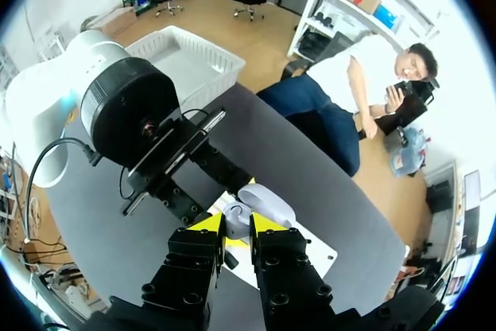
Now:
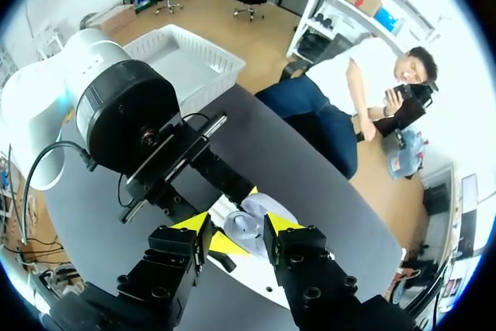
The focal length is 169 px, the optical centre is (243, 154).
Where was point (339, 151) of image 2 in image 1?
[342, 149]
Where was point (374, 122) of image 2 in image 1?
[376, 120]
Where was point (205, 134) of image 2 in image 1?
[204, 128]
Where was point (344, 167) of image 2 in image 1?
[347, 165]
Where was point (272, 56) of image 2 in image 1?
[273, 56]
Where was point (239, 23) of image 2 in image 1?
[239, 23]
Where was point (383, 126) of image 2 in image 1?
[385, 124]
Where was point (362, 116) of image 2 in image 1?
[364, 114]
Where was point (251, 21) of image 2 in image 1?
[251, 21]
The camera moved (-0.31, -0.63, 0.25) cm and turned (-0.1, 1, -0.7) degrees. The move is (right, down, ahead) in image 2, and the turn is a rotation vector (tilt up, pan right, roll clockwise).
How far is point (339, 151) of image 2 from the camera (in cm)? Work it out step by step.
In image 1: (342, 149)
Lens distortion: too large to triangulate
Depth ≈ 70.8 cm
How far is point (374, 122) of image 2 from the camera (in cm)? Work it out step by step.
In image 1: (376, 120)
Lens distortion: too large to triangulate
Depth ≈ 158.4 cm
